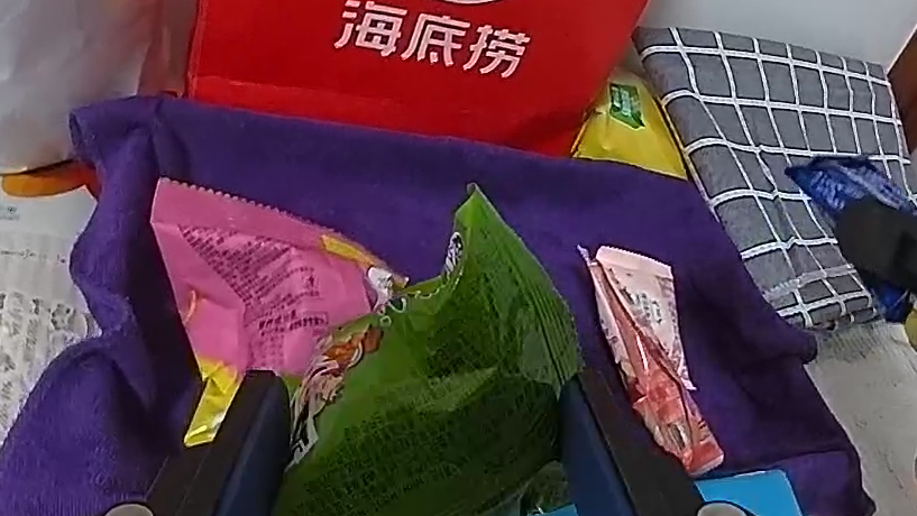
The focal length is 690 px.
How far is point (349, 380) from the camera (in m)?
0.113
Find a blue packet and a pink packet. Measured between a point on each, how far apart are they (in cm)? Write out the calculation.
Blue packet: pixel (845, 186), depth ≈ 17.2 cm
Pink packet: pixel (256, 287), depth ≈ 23.6 cm
Difference across the image ≈ 18.3 cm
Depth difference = 23.6 - 17.2 = 6.4 cm
Distance = √(difference across the image² + depth difference²) = √(18.3² + 6.4²) = 19.4 cm
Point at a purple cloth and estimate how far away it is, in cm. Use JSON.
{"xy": [120, 257], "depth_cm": 24.0}
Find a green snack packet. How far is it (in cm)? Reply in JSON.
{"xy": [436, 388], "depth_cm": 10.6}
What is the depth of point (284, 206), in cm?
33.6
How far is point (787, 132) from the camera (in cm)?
48.6
